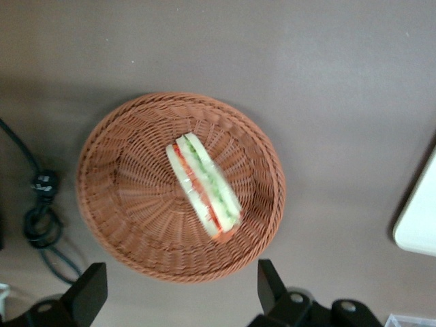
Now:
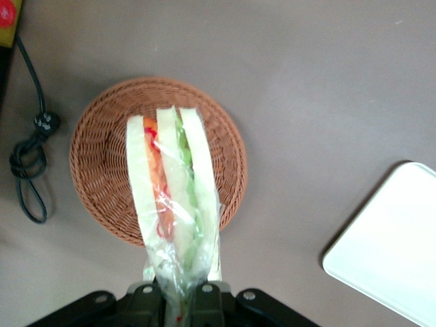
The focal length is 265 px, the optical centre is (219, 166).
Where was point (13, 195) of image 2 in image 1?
[41, 267]
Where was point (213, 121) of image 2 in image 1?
[225, 123]
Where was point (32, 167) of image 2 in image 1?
[49, 232]
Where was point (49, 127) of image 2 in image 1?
[50, 187]
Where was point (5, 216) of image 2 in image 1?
[42, 288]
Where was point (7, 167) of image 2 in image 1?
[24, 241]
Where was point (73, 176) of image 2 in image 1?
[93, 232]
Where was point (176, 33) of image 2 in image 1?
[148, 35]
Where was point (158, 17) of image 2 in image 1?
[122, 24]
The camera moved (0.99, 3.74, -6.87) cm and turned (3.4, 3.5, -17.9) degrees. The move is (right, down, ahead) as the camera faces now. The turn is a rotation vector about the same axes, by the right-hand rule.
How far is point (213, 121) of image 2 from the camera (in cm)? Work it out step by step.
Same point in image 1: (225, 123)
Lens distortion: small
With the camera's turn undone = (225, 123) rotated by (-3.4, -3.5, 17.9) degrees = (219, 140)
Parallax in y = 140 - 121 = 19 px
Pixels from centre = 140 - 166 = -26 px
Depth = (focal length * move down - pixels from centre * move ahead) / parallax = (265 * 3.74 - (-26) * (-6.87)) / 19 = (991.1 - 178.62) / 19 = 812.48 / 19 = 42.8 cm
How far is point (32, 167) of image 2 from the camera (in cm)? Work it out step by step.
Same point in image 1: (49, 232)
Lens distortion: small
With the camera's turn undone = (49, 232) rotated by (-3.4, -3.5, 17.9) degrees = (8, 190)
Parallax in x = 8 - 32 = -24 px
Pixels from centre = 8 - 219 = -211 px
Depth = (focal length * move right - pixels from centre * move ahead) / parallax = (265 * 0.99 - (-211) * (-6.87)) / (-24) = (262.35 - 1449.57) / (-24) = -1187.22 / (-24) = 49.5 cm
